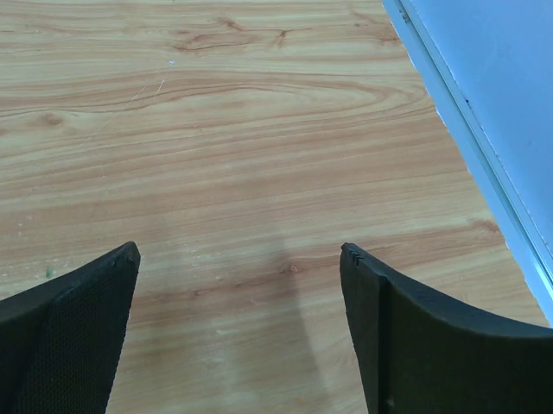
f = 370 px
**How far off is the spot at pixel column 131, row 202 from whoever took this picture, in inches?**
Estimated at 7.7 inches.

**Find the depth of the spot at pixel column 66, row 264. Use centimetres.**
17.5 centimetres or so.

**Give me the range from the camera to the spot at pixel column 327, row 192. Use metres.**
Approximately 0.231 metres.

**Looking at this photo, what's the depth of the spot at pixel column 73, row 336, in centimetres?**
Estimated at 9.4 centimetres.

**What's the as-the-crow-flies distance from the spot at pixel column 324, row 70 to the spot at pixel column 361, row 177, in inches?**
About 3.5 inches.

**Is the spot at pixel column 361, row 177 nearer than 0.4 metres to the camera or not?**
yes

